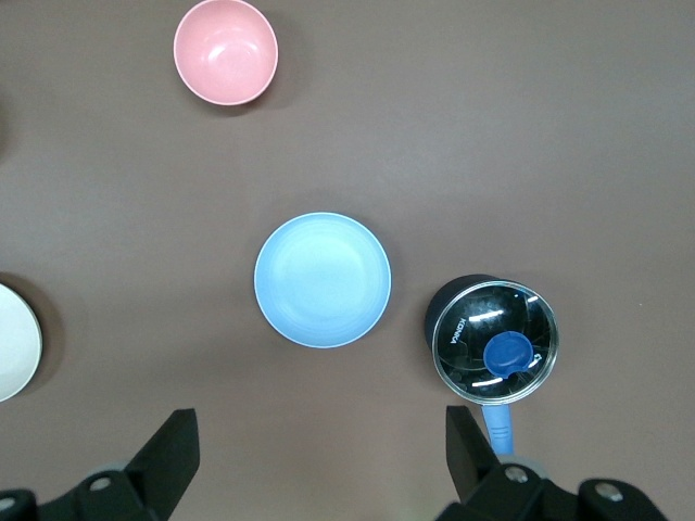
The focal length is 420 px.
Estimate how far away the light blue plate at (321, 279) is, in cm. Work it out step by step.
True size ≈ 20.0 cm
Edges: (254, 280), (390, 280)
Size in the image = 390 - 254 = 136 px
Distance = focal length · true size / size in the image = 420 · 20.0 / 136 = 61.8 cm
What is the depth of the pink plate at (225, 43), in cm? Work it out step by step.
True size ≈ 14.0 cm
Edges: (174, 52), (277, 52)
Size in the image = 277 - 174 = 103 px
Distance = focal length · true size / size in the image = 420 · 14.0 / 103 = 57.1 cm
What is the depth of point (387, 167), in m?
0.626
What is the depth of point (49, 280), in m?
0.638
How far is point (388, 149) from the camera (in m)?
0.622
